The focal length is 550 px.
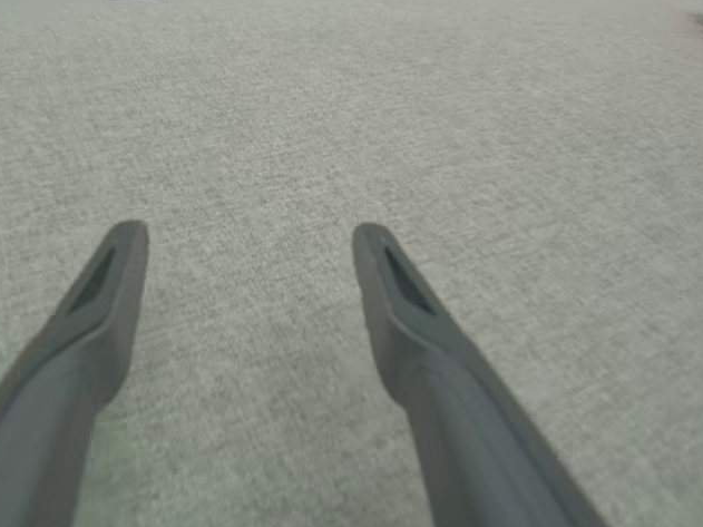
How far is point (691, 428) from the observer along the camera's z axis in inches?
5.11

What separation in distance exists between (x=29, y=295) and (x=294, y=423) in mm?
63

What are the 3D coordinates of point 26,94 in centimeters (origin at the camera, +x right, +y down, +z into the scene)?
(-10.8, -5.6, 16.3)

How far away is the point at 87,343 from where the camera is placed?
0.238 feet

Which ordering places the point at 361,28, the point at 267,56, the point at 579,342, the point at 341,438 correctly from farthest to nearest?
the point at 361,28 → the point at 267,56 → the point at 579,342 → the point at 341,438

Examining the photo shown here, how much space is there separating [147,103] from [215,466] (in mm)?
123

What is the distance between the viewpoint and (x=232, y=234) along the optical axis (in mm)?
136

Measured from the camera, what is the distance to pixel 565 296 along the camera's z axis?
148 mm

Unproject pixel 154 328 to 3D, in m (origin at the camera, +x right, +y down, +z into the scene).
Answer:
(-0.042, 0.014, 0.113)

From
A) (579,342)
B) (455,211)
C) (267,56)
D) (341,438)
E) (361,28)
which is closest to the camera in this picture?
(341,438)

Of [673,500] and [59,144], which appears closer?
[673,500]

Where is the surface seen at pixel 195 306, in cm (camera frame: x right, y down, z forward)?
(-3.4, 1.0, 11.9)

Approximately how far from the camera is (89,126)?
15.6 cm

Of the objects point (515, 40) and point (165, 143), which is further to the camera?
point (515, 40)

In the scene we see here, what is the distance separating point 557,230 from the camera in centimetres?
16.6

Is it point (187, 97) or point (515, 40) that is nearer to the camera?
point (187, 97)

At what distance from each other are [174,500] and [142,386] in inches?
0.88

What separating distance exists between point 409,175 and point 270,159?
0.141ft

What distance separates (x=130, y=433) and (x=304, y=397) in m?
0.034

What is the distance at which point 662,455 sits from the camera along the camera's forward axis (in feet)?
0.406

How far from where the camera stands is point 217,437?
0.102 metres

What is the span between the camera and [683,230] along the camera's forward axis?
18.1 cm

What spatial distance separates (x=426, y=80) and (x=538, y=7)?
153 mm
